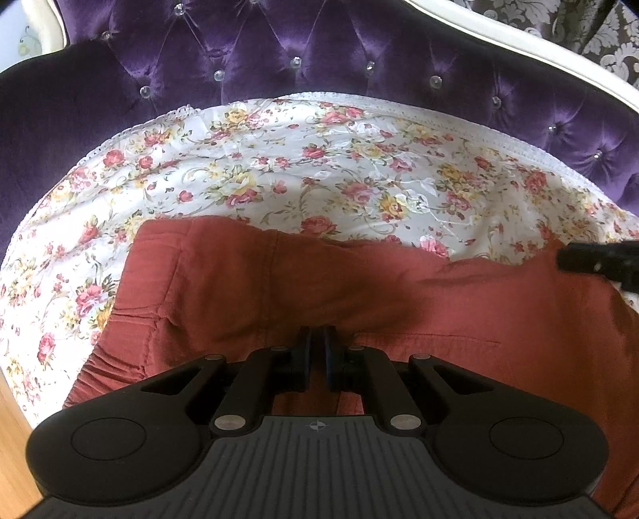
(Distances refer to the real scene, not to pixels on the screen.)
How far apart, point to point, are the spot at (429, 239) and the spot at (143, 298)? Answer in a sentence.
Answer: The direct distance between the spot at (429, 239) and the spot at (143, 298) works out to 199 mm.
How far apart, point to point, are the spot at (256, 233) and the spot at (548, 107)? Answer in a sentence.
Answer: The direct distance between the spot at (256, 233) and the spot at (548, 107) works out to 436 mm.
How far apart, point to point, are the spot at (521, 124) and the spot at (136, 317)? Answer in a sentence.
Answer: The direct distance between the spot at (521, 124) and the spot at (136, 317) works out to 495 mm.
